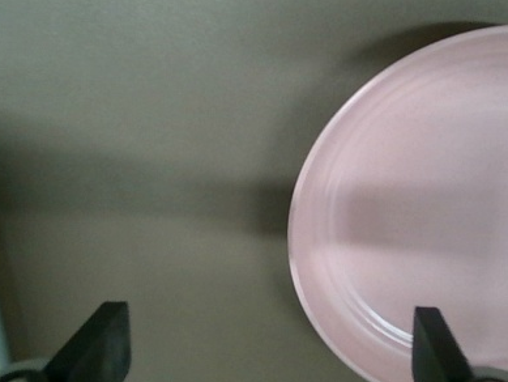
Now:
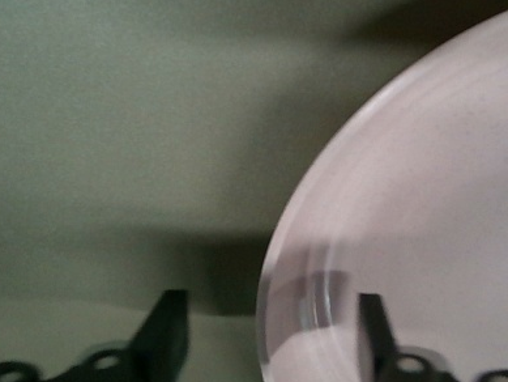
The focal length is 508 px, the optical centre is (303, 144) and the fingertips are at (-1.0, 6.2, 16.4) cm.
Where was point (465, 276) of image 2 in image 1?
[418, 212]
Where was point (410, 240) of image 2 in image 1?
[383, 188]
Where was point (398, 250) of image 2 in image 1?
[376, 195]
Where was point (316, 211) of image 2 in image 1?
[323, 166]
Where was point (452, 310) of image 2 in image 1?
[411, 236]
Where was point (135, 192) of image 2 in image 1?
[211, 158]
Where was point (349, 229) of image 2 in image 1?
[344, 182]
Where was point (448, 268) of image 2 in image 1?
[407, 207]
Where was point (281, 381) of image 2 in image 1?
[301, 276]
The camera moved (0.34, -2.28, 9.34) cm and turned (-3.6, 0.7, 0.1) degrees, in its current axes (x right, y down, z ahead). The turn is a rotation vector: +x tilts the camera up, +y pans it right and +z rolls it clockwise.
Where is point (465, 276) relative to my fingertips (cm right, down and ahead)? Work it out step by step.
Match in image 1: (418, 212)
Lens distortion: small
With the camera's turn undone = (418, 212) rotated by (3.6, -0.7, -0.1) degrees = (411, 179)
Disparity in y = 179 - 276 = -97 px
Pixels from centre = 179 - 144 = 35 px
Depth = (focal length × move down - pixels from centre × move ahead) / disparity = (508 × (-2.28) - 35 × 9.34) / (-97) = (-1158.24 - 326.9) / (-97) = -1485.14 / (-97) = 15.3 cm
Right of the camera = (x - centre x) × depth / focal length = (465 - 303) × 15.3 / 508 = 4.9 cm
Down from the camera = (y - centre y) × depth / focal length = (276 - 144) × 15.3 / 508 = 4.0 cm
Offset = (right, down, depth) - fingertips = (4.9, 4.0, 15.3) - (-1.0, 6.2, 16.4) = (5.9, -2.2, -1.1) cm
Between the fingers? no
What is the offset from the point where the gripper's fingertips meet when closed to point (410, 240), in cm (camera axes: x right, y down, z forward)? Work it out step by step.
Match in image 1: (383, 188)
Lens distortion: small
With the camera's turn undone = (383, 188) rotated by (3.6, -0.7, -0.1) degrees = (376, 156)
Disparity in y = 156 - 240 = -84 px
Pixels from centre = 156 - 144 = 12 px
Depth = (focal length × move down - pixels from centre × move ahead) / disparity = (508 × (-2.28) - 12 × 9.34) / (-84) = (-1158.24 - 112.08) / (-84) = -1270.32 / (-84) = 15.1 cm
Right of the camera = (x - centre x) × depth / focal length = (410 - 303) × 15.1 / 508 = 3.2 cm
Down from the camera = (y - centre y) × depth / focal length = (240 - 144) × 15.1 / 508 = 2.9 cm
Offset = (right, down, depth) - fingertips = (3.2, 2.9, 15.1) - (-1.0, 6.2, 16.4) = (4.2, -3.3, -1.3) cm
Between the fingers? no
